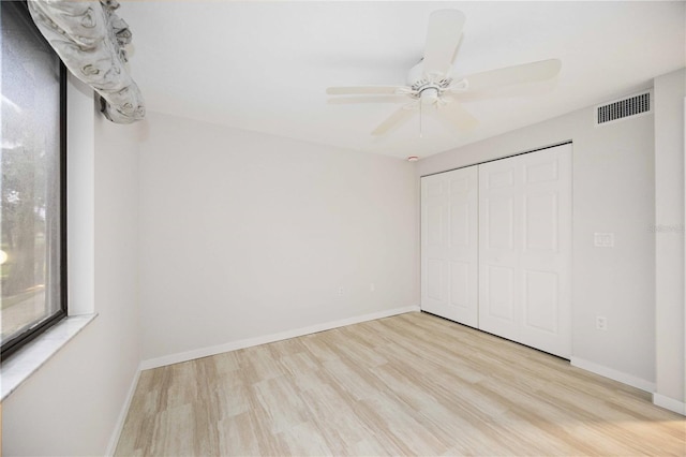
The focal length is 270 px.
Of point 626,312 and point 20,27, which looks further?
point 626,312

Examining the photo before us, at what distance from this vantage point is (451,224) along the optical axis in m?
3.78

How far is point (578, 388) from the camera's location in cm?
216

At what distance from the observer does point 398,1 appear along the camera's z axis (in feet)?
4.33

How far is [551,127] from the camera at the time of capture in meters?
2.71

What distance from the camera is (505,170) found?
123 inches

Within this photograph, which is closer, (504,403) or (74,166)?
(74,166)

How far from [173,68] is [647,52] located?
314 centimetres

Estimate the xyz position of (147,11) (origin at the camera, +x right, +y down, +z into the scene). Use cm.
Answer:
(-100, -111, 135)

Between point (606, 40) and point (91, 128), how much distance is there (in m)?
2.91

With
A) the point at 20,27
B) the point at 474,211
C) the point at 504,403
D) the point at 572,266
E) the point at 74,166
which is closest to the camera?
the point at 20,27

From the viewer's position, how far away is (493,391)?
2133 mm

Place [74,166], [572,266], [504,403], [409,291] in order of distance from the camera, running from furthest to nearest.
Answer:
[409,291]
[572,266]
[504,403]
[74,166]

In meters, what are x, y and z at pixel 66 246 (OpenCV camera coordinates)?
(-1.35, 0.09, 1.30)

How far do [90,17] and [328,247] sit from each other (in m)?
2.95

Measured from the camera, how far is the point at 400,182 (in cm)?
421

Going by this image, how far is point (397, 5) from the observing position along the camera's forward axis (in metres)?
1.34

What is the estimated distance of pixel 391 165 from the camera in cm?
412

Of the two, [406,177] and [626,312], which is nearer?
[626,312]

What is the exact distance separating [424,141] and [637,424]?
3043 millimetres

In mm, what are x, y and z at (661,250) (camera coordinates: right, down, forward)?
(2351, 162, 1955)

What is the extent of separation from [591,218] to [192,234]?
151 inches

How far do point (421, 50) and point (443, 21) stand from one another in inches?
27.3
